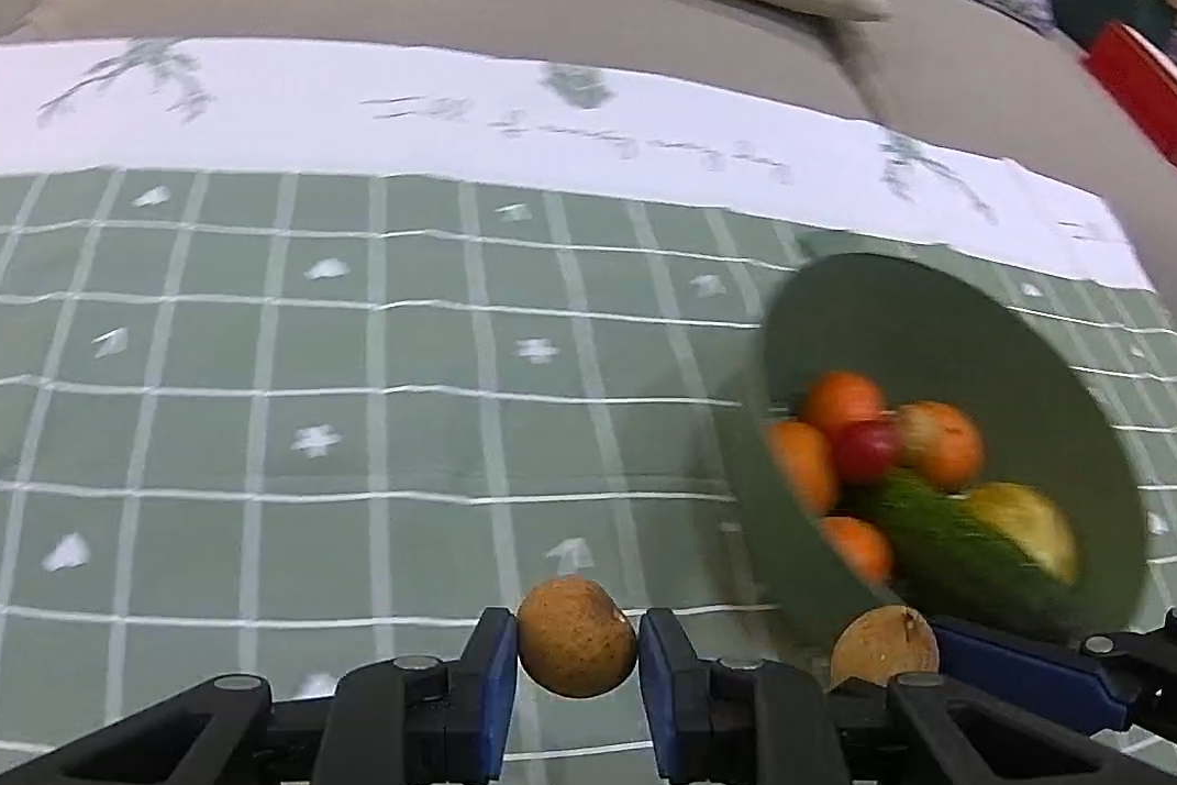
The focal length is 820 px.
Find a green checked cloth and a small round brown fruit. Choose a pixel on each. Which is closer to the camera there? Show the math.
Green checked cloth: pixel (55, 451), depth ≈ 27.1 cm
Small round brown fruit: pixel (574, 634), depth ≈ 14.5 cm
Comparison: 14.5 < 27.1
Answer: small round brown fruit
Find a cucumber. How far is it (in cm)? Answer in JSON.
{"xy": [958, 565], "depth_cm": 25.9}
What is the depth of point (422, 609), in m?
0.28
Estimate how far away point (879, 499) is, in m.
0.32
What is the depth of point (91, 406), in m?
0.29
